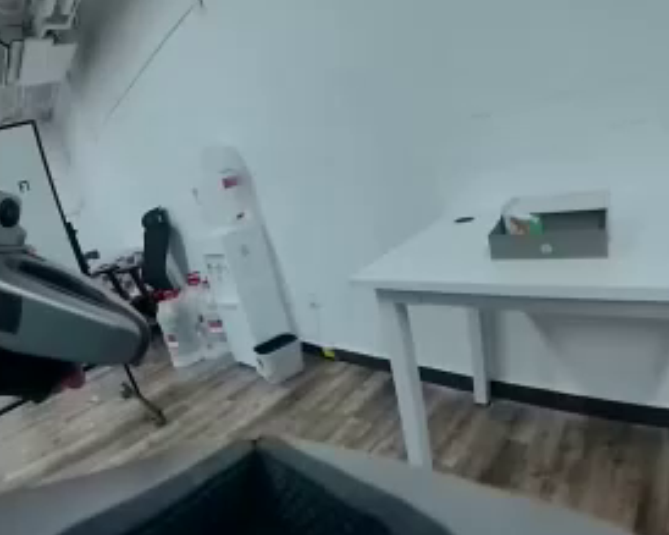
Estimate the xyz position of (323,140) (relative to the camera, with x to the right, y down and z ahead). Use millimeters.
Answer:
(-36, -539, 1527)

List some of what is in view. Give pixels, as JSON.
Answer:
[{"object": "small box", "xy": [548, 228]}]

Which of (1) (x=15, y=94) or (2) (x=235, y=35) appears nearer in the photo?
(2) (x=235, y=35)

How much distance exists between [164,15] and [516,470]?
2.857m

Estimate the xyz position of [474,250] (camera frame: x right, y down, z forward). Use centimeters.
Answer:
(33.0, -3.9, 86.7)

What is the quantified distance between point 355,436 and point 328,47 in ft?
4.965

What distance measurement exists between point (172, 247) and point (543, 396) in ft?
9.051

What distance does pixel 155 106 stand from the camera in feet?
7.553

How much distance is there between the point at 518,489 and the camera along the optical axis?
1.000 metres

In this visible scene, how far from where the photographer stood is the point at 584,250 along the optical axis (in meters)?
0.652

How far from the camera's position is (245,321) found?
195.1 centimetres

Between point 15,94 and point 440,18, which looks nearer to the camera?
point 440,18

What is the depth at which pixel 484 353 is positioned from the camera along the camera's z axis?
1.343m

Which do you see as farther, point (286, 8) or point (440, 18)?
point (286, 8)

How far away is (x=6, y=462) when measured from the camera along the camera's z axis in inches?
54.85

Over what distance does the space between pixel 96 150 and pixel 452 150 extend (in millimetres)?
3790

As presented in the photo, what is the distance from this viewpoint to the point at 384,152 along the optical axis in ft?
4.481

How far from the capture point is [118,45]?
2365 mm
